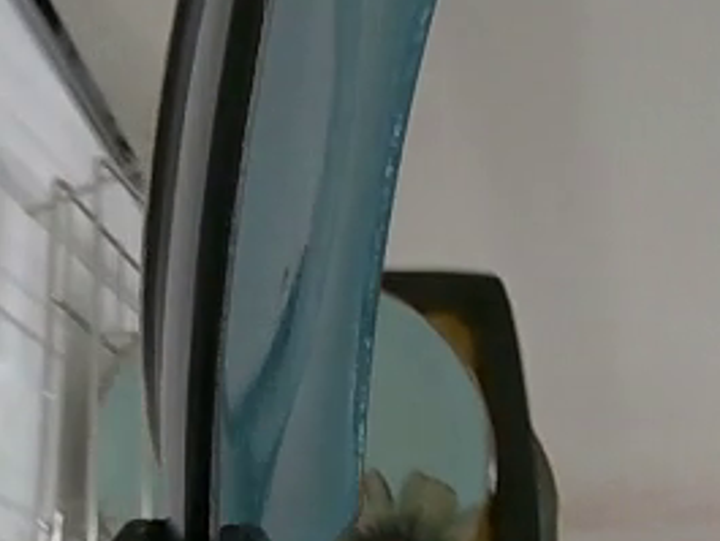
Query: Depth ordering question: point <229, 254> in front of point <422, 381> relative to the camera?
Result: yes
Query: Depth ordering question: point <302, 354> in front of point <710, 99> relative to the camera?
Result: yes
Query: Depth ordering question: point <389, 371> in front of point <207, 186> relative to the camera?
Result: no
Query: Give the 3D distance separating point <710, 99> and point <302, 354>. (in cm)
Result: roughly 58.7 centimetres
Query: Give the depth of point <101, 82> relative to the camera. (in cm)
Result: roughly 65.1 centimetres
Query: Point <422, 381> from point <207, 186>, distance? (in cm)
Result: roughly 42.6 centimetres
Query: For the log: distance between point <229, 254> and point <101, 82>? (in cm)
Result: roughly 55.4 centimetres
